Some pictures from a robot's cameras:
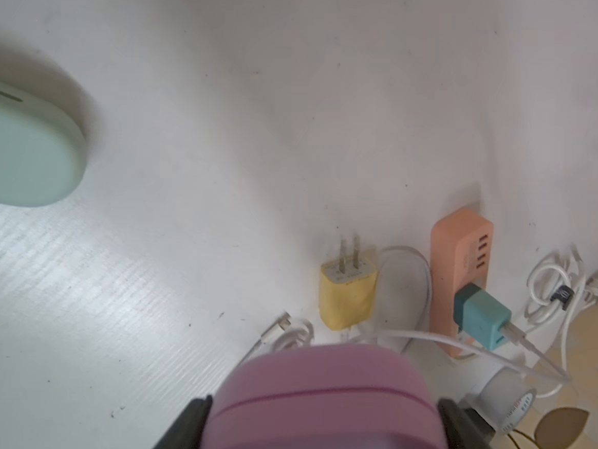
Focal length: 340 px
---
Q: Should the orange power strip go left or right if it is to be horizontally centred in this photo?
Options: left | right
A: left
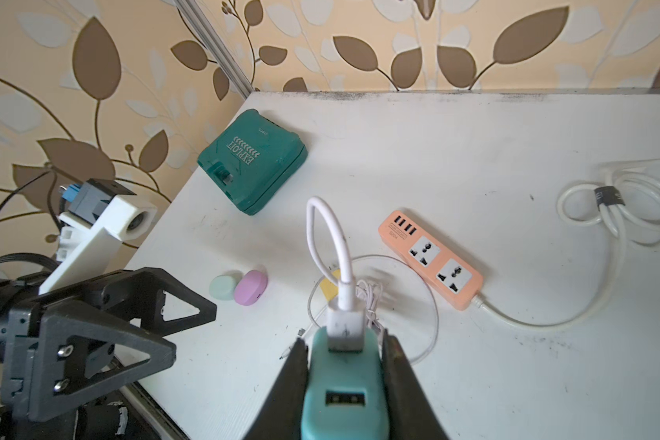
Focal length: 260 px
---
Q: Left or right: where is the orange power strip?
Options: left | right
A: right
